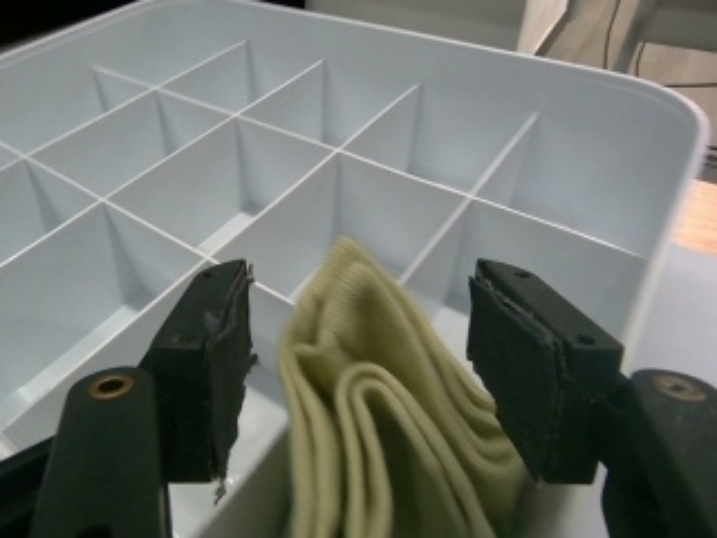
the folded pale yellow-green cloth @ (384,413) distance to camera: 9.7 centimetres.
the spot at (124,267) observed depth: 21.1 centimetres.
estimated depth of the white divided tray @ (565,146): 23.3 centimetres.
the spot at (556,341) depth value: 7.5 centimetres.
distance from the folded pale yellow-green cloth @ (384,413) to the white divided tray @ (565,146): 18.4 centimetres.
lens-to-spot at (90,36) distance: 27.6 centimetres.
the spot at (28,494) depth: 5.9 centimetres.
